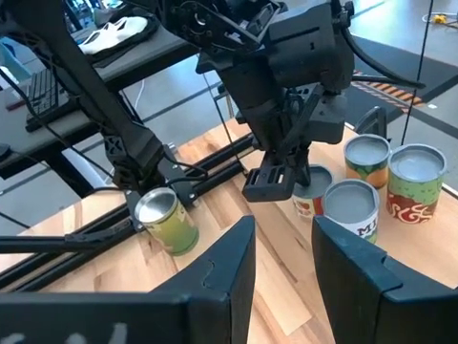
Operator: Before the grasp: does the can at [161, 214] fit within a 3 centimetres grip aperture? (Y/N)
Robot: N
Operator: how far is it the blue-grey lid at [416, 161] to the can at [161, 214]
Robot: approximately 35.6 centimetres
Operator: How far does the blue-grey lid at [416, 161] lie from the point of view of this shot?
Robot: approximately 37.8 centimetres
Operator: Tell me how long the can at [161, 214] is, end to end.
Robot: approximately 11.6 centimetres
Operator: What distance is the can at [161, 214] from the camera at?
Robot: approximately 46.4 centimetres
